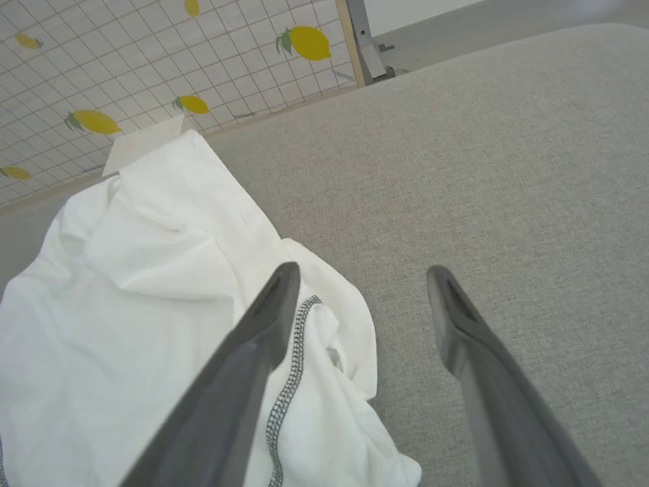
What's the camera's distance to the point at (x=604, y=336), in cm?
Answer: I'd estimate 18.8 centimeters.
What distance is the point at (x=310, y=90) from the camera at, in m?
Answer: I'd say 0.880 meters.
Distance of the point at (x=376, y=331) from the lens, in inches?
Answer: Roughly 8.9 inches.
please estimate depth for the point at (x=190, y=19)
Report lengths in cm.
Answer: That's 71.9 centimeters.
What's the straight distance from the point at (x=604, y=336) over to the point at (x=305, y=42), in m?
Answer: About 0.815 meters apart.
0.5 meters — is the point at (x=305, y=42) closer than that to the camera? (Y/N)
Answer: N
